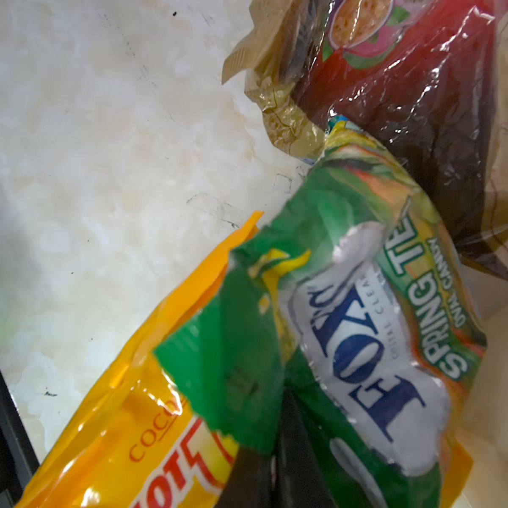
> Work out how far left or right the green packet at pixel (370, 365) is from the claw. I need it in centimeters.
Right: 2.7 cm.
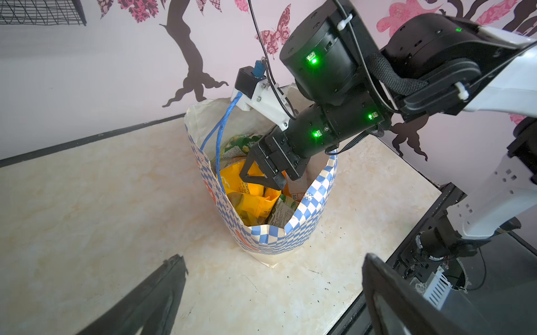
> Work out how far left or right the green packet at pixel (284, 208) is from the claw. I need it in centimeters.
Right: 2.3 cm.
